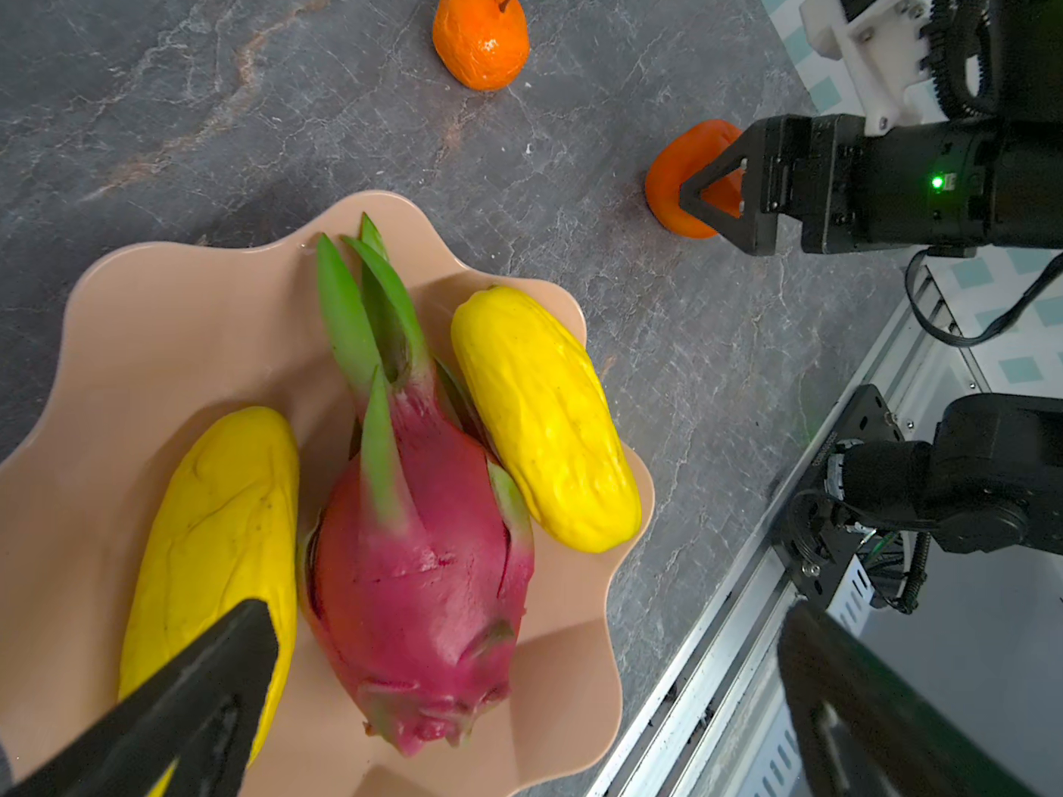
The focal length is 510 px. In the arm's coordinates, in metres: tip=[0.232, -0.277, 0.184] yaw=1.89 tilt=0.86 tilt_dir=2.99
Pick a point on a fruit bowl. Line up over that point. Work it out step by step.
Fruit bowl: pixel (103, 375)
Going straight down, the gripper lands at: (390, 575)
Error right in the image ≈ -0.093 m
Error up in the image ≈ 0.061 m
Image right, in the arm's axes = (cos(yaw), sin(yaw)) = (cos(1.89), sin(1.89)) = (-0.314, 0.949)
Image up, in the arm's axes = (-sin(yaw), cos(yaw)) = (-0.949, -0.314)
Move = error right × image right + error up × image up = -0.093 × (-0.314, 0.949) + 0.061 × (-0.949, -0.314) = (-0.029, -0.107) m
Target = tip + move = (0.232, -0.277) + (-0.029, -0.107) = (0.203, -0.384) m
Length of the move = √((-0.029)² + (-0.107)²) = 0.111 m
Already lined up (within 0.02 m)? 0.111 ≥ 0.02, so no
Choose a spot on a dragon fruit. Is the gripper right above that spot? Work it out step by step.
Dragon fruit: pixel (417, 557)
Going straight down, the gripper lands at: (390, 575)
Error right in the image ≈ 0.009 m
Error up in the image ≈ 0.004 m
Image right, in the arm's axes = (cos(yaw), sin(yaw)) = (cos(1.89), sin(1.89)) = (-0.314, 0.949)
Image up, in the arm's axes = (-sin(yaw), cos(yaw)) = (-0.949, -0.314)
Move = error right × image right + error up × image up = 0.009 × (-0.314, 0.949) + 0.004 × (-0.949, -0.314) = (-0.007, 0.007) m
Target = tip + move = (0.232, -0.277) + (-0.007, 0.007) = (0.225, -0.270) m
Length of the move = √((-0.007)² + 0.007²) = 0.010 m
Lined up (within 0.02 m)? 0.010 < 0.02, so yes
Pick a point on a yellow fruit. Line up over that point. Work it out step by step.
Yellow fruit: pixel (216, 533)
Going straight down, the gripper lands at: (390, 575)
Error right in the image ≈ -0.053 m
Error up in the image ≈ 0.012 m
Image right, in the arm's axes = (cos(yaw), sin(yaw)) = (cos(1.89), sin(1.89)) = (-0.314, 0.949)
Image up, in the arm's axes = (-sin(yaw), cos(yaw)) = (-0.949, -0.314)
Move = error right × image right + error up × image up = -0.053 × (-0.314, 0.949) + 0.012 × (-0.949, -0.314) = (0.005, -0.054) m
Target = tip + move = (0.232, -0.277) + (0.005, -0.054) = (0.237, -0.331) m
Length of the move = √(0.005² + (-0.054)²) = 0.054 m
Already lined up (within 0.02 m)? 0.054 ≥ 0.02, so no
